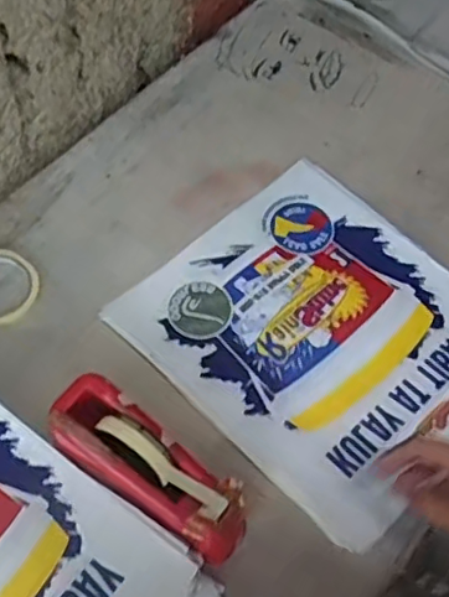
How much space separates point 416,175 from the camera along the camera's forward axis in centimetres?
93.0

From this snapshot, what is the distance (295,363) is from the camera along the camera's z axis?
779 millimetres

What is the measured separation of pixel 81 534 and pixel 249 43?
732 millimetres

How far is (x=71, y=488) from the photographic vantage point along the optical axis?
2.162 feet

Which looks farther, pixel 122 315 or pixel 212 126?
pixel 212 126

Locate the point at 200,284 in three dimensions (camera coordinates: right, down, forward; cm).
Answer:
(-2.8, -1.6, 83.1)

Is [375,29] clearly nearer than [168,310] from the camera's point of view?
No

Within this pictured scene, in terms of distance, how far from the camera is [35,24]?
0.832m

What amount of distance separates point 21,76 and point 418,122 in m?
0.510

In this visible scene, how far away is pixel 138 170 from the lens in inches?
36.62

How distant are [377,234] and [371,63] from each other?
0.299 meters

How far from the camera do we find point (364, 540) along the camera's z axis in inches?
26.56

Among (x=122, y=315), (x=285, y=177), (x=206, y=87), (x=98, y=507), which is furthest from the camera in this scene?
(x=206, y=87)

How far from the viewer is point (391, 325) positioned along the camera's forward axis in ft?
2.639

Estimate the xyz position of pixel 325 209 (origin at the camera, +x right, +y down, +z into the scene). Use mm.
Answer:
(124, -108, 885)

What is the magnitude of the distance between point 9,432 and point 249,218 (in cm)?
38.4

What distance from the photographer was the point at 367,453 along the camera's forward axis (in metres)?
0.716

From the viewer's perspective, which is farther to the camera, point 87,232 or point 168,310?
point 87,232

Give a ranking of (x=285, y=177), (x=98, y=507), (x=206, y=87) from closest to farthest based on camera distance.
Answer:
(x=98, y=507) < (x=285, y=177) < (x=206, y=87)

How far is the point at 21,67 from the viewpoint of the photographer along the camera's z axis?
86.3 centimetres

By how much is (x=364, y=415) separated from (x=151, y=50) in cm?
62.4

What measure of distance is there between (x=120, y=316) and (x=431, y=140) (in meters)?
0.472

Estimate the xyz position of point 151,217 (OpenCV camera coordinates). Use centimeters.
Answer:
(-9.2, -10.2, 91.3)
